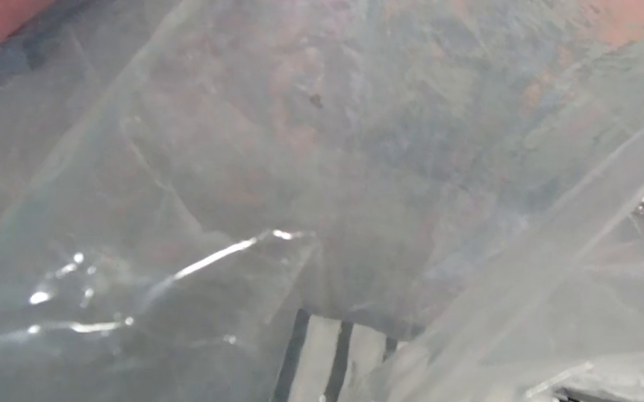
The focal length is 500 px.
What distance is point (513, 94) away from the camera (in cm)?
25.7

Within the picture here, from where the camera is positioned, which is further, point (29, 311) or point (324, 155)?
point (324, 155)

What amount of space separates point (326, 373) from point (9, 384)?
0.352ft

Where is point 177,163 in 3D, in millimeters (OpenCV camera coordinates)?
(-60, -15, 226)

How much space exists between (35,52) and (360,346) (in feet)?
0.627

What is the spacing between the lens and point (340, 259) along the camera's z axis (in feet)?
0.698

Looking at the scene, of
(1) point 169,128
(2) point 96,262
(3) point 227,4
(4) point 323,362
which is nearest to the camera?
(4) point 323,362

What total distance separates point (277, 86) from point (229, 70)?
0.024 metres

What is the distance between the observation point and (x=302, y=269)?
210 mm

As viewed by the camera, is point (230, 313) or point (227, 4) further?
point (227, 4)

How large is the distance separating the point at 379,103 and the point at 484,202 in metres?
0.070

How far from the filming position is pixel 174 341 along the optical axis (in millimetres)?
198

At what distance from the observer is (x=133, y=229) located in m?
0.213

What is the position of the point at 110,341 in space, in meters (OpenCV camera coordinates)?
(-0.075, 0.048, 0.197)

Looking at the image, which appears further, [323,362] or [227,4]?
[227,4]

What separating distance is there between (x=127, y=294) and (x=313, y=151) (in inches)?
3.65

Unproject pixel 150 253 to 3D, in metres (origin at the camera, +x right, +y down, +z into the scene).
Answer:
(-0.065, 0.019, 0.210)

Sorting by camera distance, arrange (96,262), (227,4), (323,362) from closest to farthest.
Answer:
(323,362)
(96,262)
(227,4)

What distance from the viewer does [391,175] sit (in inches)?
9.09

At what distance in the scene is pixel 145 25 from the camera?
0.255 metres

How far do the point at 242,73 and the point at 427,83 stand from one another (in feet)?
0.305

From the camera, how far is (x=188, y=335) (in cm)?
19.8

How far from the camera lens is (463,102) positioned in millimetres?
252
